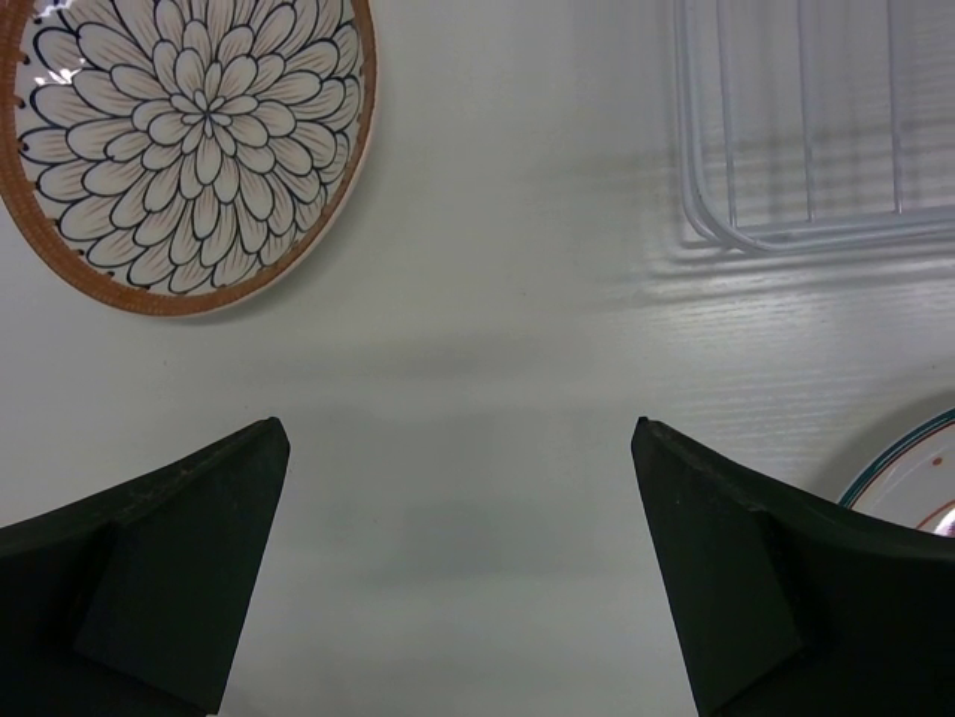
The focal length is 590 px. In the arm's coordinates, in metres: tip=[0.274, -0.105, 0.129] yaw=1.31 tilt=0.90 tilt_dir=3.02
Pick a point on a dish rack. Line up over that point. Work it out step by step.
Dish rack: pixel (816, 108)
Going straight down, the gripper lands at: (514, 403)
Error right in the picture ≈ 0.130 m
Error up in the picture ≈ 0.124 m
Picture right, in the arm's axes = (cos(yaw), sin(yaw)) = (cos(1.31), sin(1.31)) = (0.258, 0.966)
Picture up, in the arm's axes = (-sin(yaw), cos(yaw)) = (-0.966, 0.258)
Move = error right × picture right + error up × picture up = 0.130 × (0.258, 0.966) + 0.124 × (-0.966, 0.258) = (-0.086, 0.158) m
Target = tip + move = (0.274, -0.105) + (-0.086, 0.158) = (0.188, 0.053) m
Length of the move = √((-0.086)² + 0.158²) = 0.180 m
Already lined up (within 0.02 m)? 0.180 ≥ 0.02, so no
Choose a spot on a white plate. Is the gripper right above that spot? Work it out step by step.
White plate: pixel (906, 489)
Going straight down, the gripper lands at: (514, 403)
Error right in the picture ≈ 0.163 m
Error up in the picture ≈ -0.035 m
Picture right, in the arm's axes = (cos(yaw), sin(yaw)) = (cos(1.31), sin(1.31)) = (0.258, 0.966)
Picture up, in the arm's axes = (-sin(yaw), cos(yaw)) = (-0.966, 0.258)
Move = error right × picture right + error up × picture up = 0.163 × (0.258, 0.966) + (-0.035) × (-0.966, 0.258) = (0.076, 0.148) m
Target = tip + move = (0.274, -0.105) + (0.076, 0.148) = (0.350, 0.043) m
Length of the move = √(0.076² + 0.148²) = 0.166 m
Lined up (within 0.02 m)? 0.166 ≥ 0.02, so no
